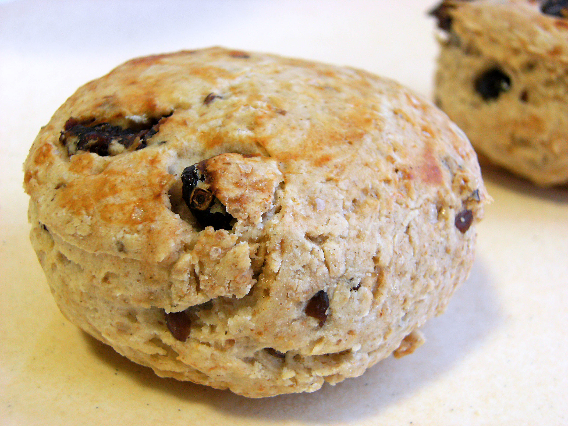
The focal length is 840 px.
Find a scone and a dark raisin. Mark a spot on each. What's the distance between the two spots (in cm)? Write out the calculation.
Scone: pixel (253, 218), depth ≈ 12.5 cm
Dark raisin: pixel (105, 135), depth ≈ 13.8 cm
Difference in the image plane ≈ 2.8 cm
Depth difference = 13.8 − 12.5 = 1.3 cm
Total distance = √(difference in the image plane² + depth difference²) = √(2.8² + 1.3²) = 3.1 cm
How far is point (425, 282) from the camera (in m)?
0.138
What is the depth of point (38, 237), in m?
0.137
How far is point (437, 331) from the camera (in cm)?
16.3
